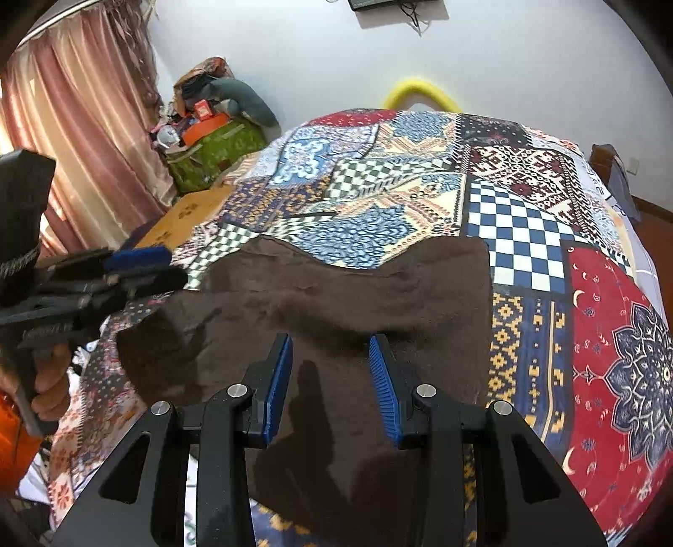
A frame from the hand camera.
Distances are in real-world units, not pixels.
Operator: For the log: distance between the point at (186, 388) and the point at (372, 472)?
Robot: Around 12.9 cm.
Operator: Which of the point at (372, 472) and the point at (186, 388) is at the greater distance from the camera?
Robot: Probably the point at (186, 388).
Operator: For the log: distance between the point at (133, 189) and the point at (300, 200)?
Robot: Straight line: 153.0 cm.
